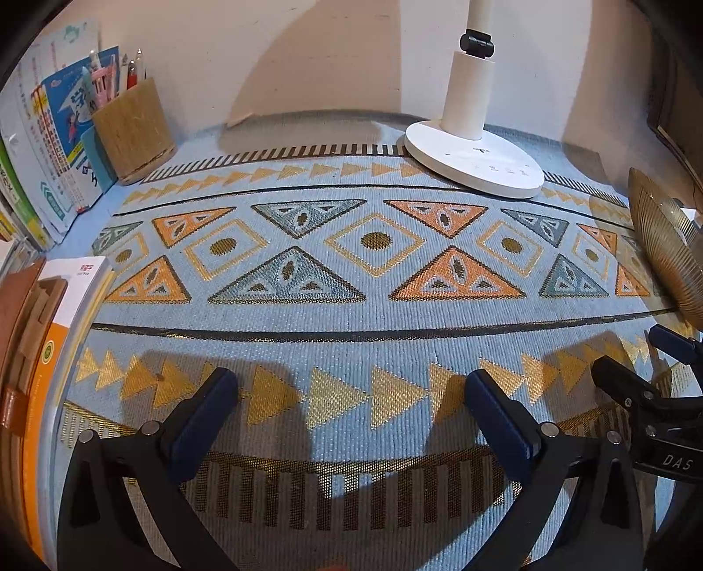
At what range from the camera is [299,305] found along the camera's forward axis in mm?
136

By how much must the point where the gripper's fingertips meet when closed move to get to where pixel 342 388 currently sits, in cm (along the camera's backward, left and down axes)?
(1.9, 0.3, 0.6)

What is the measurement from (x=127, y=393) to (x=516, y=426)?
0.176 metres

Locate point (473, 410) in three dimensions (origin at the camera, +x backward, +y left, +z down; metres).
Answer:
(-0.097, -0.052, 0.049)

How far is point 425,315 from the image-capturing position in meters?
0.133

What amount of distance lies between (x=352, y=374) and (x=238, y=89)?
14.25 inches

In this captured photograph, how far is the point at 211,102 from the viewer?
10.35 inches

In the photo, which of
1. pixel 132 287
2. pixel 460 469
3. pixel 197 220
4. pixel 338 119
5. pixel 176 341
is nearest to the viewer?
pixel 460 469

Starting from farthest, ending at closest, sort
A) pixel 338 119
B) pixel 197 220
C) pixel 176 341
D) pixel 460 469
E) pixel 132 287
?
pixel 338 119 > pixel 197 220 > pixel 132 287 > pixel 176 341 > pixel 460 469

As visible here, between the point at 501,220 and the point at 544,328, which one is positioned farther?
the point at 501,220

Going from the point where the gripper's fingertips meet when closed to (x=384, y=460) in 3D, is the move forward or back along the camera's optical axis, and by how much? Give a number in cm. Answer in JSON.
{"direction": "back", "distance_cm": 3.8}

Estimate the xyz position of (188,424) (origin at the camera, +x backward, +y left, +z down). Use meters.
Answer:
(-0.067, 0.051, 0.042)

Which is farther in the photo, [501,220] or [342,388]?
[501,220]

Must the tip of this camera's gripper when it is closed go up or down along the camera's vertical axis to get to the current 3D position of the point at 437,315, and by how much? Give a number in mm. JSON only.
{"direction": "up", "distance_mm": 23}

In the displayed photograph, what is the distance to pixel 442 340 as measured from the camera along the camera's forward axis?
0.124m

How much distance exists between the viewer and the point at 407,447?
0.313 ft

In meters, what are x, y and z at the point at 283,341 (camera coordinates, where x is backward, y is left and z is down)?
(-0.124, 0.031, 0.023)

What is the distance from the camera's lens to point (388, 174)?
0.701 feet

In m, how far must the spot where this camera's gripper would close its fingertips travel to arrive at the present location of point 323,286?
0.042

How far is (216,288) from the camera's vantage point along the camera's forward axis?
142mm

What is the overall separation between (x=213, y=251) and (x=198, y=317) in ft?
0.165

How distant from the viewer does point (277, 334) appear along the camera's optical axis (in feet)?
0.413

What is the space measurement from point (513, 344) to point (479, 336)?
0.85 inches

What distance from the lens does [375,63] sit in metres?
0.237

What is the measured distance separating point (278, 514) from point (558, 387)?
147mm

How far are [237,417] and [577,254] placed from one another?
0.867 ft
